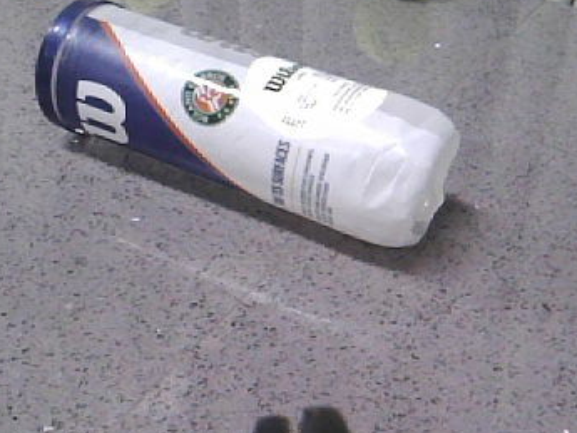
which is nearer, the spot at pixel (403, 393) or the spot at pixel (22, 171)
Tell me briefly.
The spot at pixel (403, 393) is closer.
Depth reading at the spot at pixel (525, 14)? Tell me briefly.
About 26.0 inches from the camera.
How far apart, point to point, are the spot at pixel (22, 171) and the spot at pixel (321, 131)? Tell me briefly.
Straight line: 6.7 inches.
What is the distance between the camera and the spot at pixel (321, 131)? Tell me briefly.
15.5 inches.
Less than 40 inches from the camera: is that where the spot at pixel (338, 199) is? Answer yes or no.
yes
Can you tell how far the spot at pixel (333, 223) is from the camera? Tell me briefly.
Estimated at 16.0 inches.
